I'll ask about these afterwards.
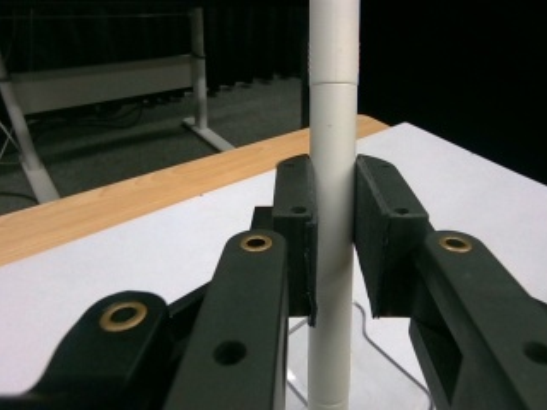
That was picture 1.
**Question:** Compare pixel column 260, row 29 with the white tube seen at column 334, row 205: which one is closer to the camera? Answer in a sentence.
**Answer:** Comparing pixel column 260, row 29 with the white tube seen at column 334, row 205, the nearer to the camera is the white tube seen at column 334, row 205.

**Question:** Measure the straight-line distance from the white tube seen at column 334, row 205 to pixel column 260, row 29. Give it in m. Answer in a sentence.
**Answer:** Measured point to point, the white tube seen at column 334, row 205 and pixel column 260, row 29 are 2.68 m apart.

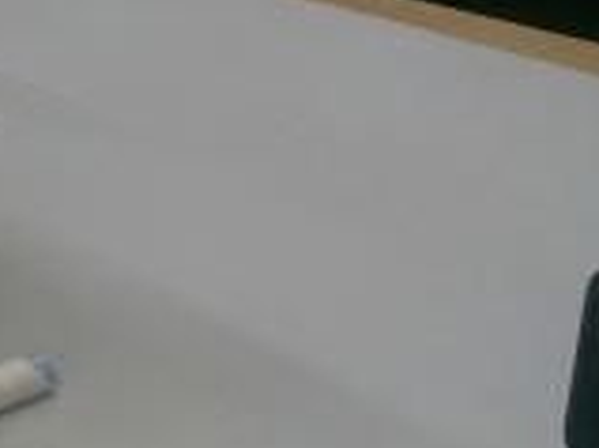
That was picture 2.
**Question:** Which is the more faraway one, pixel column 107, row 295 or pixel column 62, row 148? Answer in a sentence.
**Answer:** Seen from the camera, of pixel column 107, row 295 and pixel column 62, row 148 the further one is pixel column 62, row 148.

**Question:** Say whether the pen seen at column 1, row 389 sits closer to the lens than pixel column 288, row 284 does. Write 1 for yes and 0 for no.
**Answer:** 1

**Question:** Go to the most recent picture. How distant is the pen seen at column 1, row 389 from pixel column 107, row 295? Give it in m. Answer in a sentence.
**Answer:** Measured point to point, pixel column 107, row 295 and the pen seen at column 1, row 389 are 0.06 m apart.

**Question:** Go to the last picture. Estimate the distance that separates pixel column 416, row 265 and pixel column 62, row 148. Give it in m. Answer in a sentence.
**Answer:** The vector from pixel column 416, row 265 to pixel column 62, row 148 has a length of 0.16 m.

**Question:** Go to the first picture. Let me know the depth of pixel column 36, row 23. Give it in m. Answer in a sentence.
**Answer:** The distance between the camera and pixel column 36, row 23 comes out to 1.51 m.

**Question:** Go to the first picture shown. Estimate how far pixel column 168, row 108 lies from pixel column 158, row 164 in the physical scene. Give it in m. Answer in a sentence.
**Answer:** The segment joining pixel column 158, row 164 and pixel column 168, row 108 has a length of 0.65 m.

